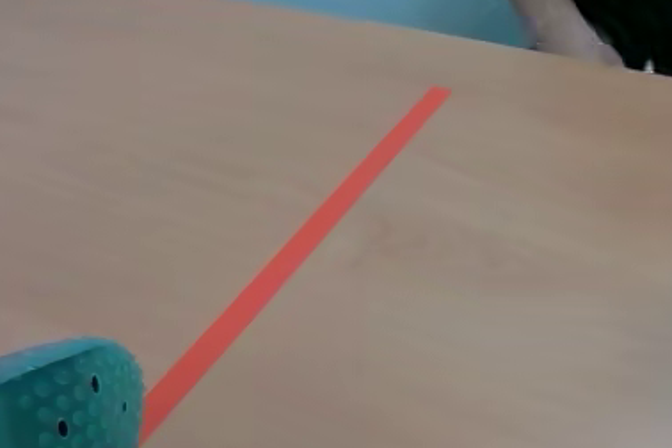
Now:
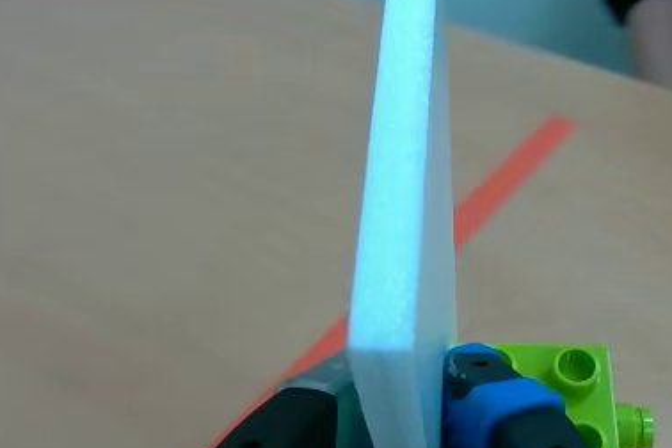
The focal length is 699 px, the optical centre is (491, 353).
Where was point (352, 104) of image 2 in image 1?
[271, 96]
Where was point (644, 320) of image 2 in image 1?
[487, 239]
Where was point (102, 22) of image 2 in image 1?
[64, 50]
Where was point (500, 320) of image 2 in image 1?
[379, 250]
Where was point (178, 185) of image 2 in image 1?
[139, 178]
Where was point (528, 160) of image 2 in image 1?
[410, 127]
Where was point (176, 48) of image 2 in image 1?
[127, 66]
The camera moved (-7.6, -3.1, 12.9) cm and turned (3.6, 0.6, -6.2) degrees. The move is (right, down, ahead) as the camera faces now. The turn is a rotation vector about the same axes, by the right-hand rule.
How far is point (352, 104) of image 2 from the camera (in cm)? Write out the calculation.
Same point in image 1: (271, 96)
Lens distortion: small
Without the rotation = (271, 96) rotated by (-3.6, -0.6, 6.2) degrees = (294, 122)
Shift in x = 294 − 352 = -58 px
Pixels from centre = 294 − 491 = -197 px
Depth = (focal length × move right − pixels from centre × move ahead) ÷ shift = (699 × (-7.6) − (-197) × 12.9) ÷ (-58) = (-5312.4 − (-2541.3)) ÷ (-58) = -2771.1 ÷ (-58) = 47.8 cm
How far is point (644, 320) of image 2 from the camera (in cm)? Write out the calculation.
Same point in image 1: (487, 239)
Lens distortion: small
Without the rotation = (487, 239) rotated by (-3.6, -0.6, 6.2) degrees = (490, 283)
Shift in x = 490 − 644 = -154 px
Pixels from centre = 490 − 491 = -1 px
Depth = (focal length × move right − pixels from centre × move ahead) ÷ shift = (699 × (-7.6) − (-1) × 12.9) ÷ (-154) = (-5312.4 − (-12.9)) ÷ (-154) = -5299.5 ÷ (-154) = 34.4 cm
